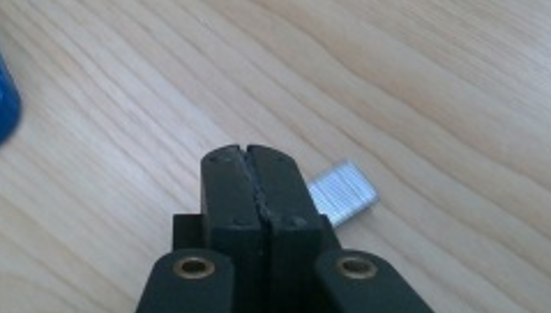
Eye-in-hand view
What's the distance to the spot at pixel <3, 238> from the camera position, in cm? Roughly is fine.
It's 12 centimeters away.
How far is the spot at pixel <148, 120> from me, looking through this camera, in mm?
It's 141 millimeters away.
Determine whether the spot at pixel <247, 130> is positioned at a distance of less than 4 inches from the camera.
No.
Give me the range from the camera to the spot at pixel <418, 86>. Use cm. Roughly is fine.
It's about 15 centimeters away.
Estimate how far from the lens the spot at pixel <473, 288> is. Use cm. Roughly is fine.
13 centimeters or so.
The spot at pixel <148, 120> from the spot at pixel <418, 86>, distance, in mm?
approx 79 millimeters
